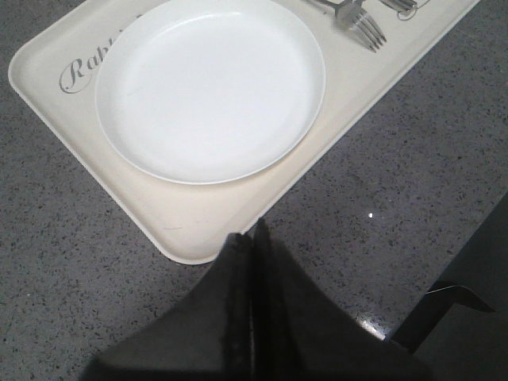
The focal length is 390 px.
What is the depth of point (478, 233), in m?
0.272
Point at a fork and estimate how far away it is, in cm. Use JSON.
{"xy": [352, 16], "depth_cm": 33.0}
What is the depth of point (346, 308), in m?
0.254
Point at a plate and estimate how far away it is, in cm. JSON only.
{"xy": [210, 86], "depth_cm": 33.0}
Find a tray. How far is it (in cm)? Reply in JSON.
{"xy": [187, 220], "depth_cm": 28.6}
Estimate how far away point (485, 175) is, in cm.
28.3
